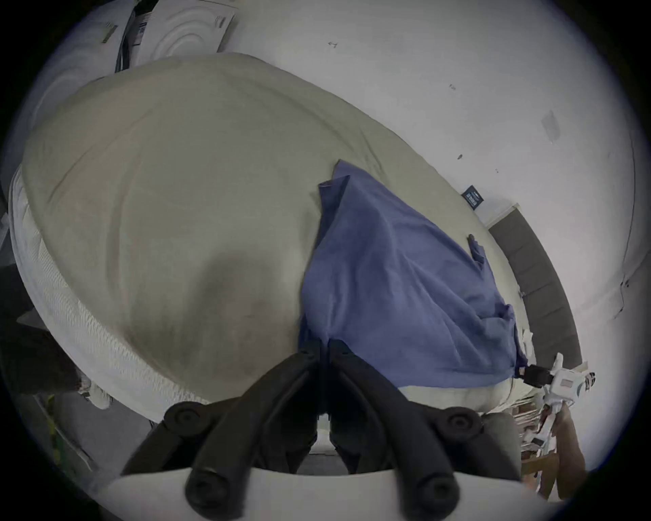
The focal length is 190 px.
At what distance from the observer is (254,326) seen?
0.371 ft

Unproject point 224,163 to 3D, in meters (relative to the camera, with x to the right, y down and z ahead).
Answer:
(-0.101, -0.097, 0.158)

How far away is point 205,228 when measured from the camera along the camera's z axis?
0.124 metres

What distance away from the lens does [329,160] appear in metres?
0.251

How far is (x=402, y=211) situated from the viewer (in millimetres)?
260

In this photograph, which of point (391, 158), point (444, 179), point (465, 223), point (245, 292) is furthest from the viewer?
point (444, 179)

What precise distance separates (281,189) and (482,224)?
4.456ft

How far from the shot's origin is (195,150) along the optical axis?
0.146 m

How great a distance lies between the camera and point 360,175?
0.264 metres

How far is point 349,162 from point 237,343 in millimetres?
279

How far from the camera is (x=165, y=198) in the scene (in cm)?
11.4

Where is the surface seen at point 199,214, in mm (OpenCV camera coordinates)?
(-98, -36, 125)

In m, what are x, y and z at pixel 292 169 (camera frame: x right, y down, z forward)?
(-0.038, -0.105, 0.201)

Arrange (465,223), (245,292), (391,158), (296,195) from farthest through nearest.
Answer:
(465,223) → (391,158) → (296,195) → (245,292)

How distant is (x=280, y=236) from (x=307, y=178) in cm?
9.1

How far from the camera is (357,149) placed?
0.329m

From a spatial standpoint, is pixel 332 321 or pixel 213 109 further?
pixel 213 109

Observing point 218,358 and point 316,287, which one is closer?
point 218,358

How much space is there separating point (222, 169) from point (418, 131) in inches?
45.70

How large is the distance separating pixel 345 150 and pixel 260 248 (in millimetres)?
253

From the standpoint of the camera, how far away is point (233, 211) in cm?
14.2

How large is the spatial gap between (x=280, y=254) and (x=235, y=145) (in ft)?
0.477

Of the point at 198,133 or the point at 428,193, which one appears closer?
the point at 198,133
